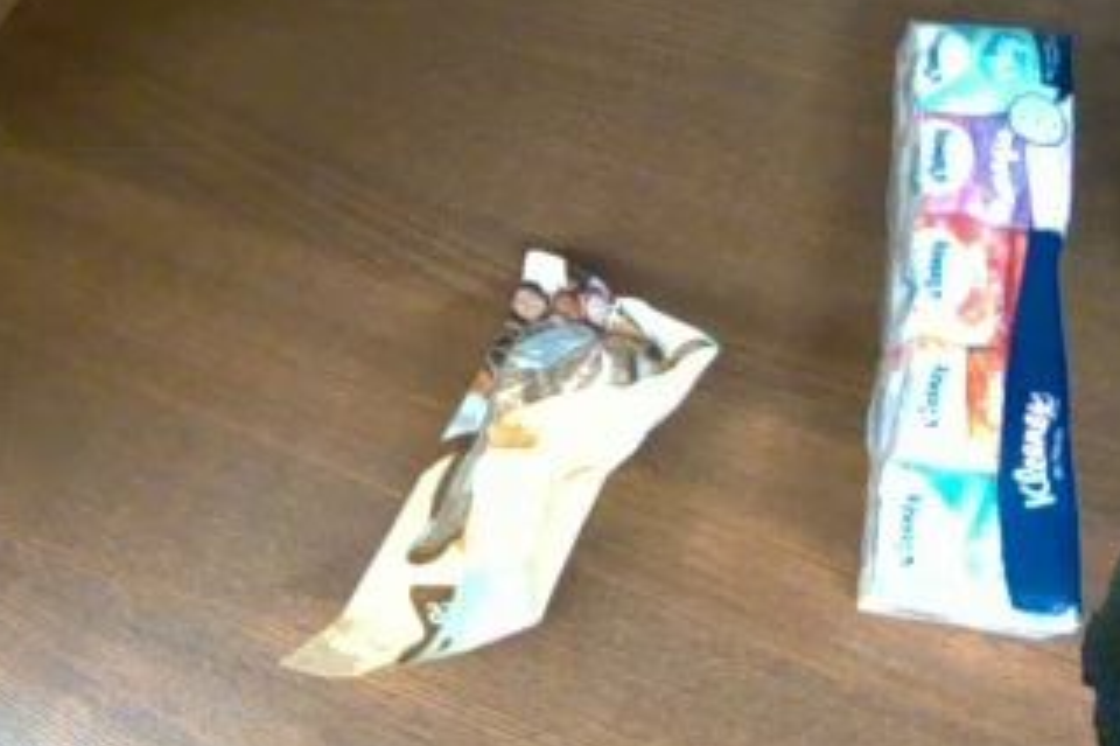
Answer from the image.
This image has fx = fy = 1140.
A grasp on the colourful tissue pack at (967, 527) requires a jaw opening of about 68 millimeters.
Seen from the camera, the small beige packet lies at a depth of 481 millimeters.
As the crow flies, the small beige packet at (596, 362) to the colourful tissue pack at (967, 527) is 157 millimeters.
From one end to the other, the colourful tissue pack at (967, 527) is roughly 262 millimeters.
